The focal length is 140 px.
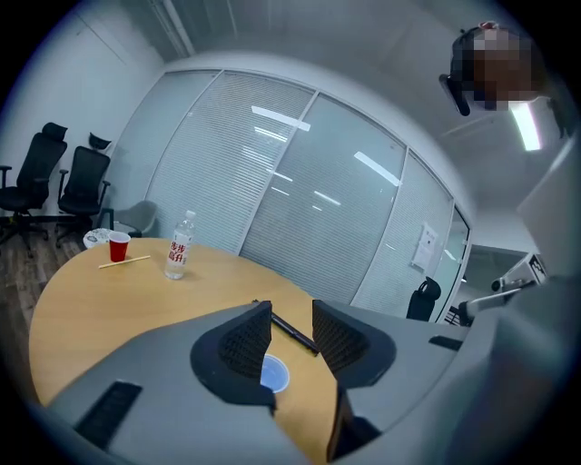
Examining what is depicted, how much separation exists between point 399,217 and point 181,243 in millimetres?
1578

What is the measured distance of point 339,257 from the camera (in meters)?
1.085

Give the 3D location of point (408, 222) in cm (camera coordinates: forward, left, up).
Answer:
(111.5, -118.4, 11.7)

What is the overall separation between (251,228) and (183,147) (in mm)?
977

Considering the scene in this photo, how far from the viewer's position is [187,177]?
0.942 m

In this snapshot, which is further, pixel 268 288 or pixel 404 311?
pixel 404 311

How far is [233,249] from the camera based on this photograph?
1.017 m

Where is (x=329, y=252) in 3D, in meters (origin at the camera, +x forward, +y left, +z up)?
(1.076, -0.321, -0.148)

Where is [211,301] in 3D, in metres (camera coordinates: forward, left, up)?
(0.365, 0.244, -0.208)

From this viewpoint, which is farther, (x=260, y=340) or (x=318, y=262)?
(x=318, y=262)

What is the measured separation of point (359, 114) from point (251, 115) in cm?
101.9

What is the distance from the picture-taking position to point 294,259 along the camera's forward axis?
41.73 inches

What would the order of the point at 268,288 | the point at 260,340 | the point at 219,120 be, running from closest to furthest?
the point at 260,340, the point at 268,288, the point at 219,120

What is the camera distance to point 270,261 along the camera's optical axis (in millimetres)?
1048

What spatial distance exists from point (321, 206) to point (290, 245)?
15.29 inches

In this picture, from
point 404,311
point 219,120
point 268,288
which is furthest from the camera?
point 404,311

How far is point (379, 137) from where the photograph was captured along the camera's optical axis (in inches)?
40.50

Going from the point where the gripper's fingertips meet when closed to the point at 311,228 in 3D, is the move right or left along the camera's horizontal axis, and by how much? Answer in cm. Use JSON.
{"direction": "right", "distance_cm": 16.0}

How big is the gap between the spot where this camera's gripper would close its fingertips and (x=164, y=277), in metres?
0.482

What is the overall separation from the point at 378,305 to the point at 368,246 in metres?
0.650

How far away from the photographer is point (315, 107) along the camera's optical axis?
3.176 ft

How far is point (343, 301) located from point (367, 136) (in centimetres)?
153.8

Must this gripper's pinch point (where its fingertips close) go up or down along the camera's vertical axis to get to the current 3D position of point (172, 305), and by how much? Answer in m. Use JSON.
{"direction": "down", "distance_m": 0.132}

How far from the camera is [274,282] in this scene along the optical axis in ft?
2.402

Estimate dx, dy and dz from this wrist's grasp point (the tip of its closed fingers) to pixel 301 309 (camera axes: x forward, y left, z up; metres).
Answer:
(0.453, -0.044, -0.277)

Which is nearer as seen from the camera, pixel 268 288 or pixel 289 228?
pixel 268 288

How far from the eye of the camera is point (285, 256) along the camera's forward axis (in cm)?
105.4
